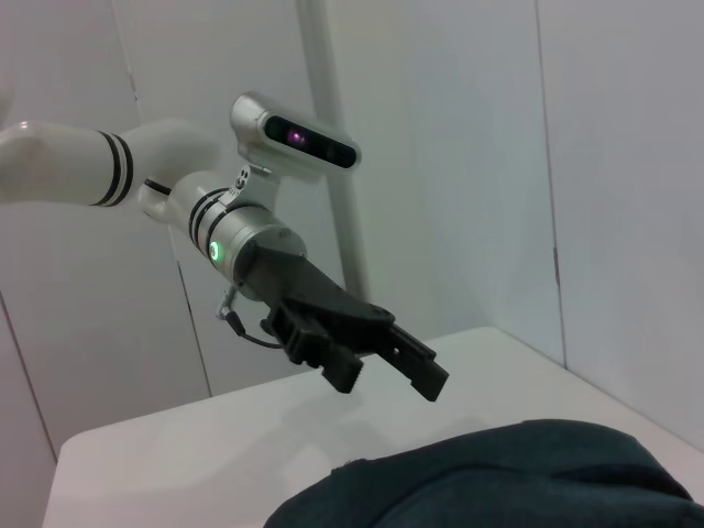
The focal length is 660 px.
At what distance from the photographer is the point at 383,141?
1.074 metres

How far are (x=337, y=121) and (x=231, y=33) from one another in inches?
9.47

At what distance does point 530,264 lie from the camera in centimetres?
77.8

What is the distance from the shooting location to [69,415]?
1306 mm

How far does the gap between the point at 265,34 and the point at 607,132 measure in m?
0.736

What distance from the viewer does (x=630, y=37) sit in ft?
1.765

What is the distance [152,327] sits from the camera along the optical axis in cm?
128.2

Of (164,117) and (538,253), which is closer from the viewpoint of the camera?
(538,253)

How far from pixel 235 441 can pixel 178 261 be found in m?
0.609

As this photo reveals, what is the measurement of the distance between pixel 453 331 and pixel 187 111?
23.36 inches

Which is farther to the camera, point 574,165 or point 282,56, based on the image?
point 282,56

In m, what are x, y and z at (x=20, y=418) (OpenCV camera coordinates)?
(-0.648, 0.292, 1.286)

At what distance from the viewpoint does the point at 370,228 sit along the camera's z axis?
4.091ft

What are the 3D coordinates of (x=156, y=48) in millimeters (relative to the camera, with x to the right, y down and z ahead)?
(-339, -364, 1125)

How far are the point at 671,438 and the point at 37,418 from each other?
112.8 cm

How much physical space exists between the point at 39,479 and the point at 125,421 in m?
0.697

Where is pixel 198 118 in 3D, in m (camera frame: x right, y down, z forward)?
(-0.281, -0.259, 1.170)

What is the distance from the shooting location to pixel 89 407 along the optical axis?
4.305 feet

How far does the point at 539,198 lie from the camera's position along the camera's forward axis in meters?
0.722

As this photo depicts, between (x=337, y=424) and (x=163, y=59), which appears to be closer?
(x=337, y=424)

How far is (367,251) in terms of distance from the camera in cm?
129.6
